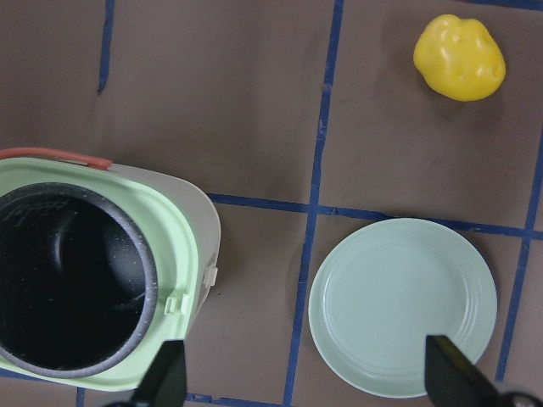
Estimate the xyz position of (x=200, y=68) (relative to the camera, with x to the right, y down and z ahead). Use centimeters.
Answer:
(-8.3, -14.4, 42.6)

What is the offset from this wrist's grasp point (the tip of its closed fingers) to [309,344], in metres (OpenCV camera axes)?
(0.027, 0.107, 0.294)

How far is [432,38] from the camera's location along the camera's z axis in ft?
1.233

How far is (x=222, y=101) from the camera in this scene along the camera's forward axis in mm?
429

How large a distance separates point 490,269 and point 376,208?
14.6 cm

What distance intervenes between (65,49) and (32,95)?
0.208 ft

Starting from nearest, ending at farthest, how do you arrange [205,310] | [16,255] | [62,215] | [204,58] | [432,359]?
[432,359] < [16,255] < [62,215] < [204,58] < [205,310]

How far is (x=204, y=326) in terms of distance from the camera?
455 mm

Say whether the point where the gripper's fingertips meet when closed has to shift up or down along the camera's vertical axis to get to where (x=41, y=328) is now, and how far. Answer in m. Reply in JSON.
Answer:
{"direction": "down", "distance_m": 0.040}

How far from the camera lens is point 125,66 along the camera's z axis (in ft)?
1.406

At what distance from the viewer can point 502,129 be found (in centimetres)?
42.2

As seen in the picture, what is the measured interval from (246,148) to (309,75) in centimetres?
10.4

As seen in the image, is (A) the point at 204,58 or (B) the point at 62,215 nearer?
(B) the point at 62,215

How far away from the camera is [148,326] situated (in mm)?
263

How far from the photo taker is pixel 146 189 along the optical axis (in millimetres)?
275

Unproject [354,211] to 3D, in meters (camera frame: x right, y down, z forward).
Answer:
(0.086, 0.012, 0.436)

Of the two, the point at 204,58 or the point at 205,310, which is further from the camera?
the point at 205,310

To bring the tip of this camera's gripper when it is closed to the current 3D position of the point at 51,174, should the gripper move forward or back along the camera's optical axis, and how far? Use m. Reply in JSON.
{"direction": "forward", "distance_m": 0.106}

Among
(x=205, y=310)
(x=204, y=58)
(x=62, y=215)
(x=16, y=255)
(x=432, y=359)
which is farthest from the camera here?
(x=205, y=310)

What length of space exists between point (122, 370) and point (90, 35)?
1.150ft

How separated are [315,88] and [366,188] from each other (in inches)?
4.84

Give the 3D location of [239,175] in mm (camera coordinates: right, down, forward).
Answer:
(-41, -29, 436)

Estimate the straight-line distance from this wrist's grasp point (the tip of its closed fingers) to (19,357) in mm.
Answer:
225

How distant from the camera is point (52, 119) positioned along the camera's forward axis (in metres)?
0.436

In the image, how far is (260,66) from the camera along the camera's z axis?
0.424m

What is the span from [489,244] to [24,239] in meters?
0.457

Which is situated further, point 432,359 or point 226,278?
point 226,278
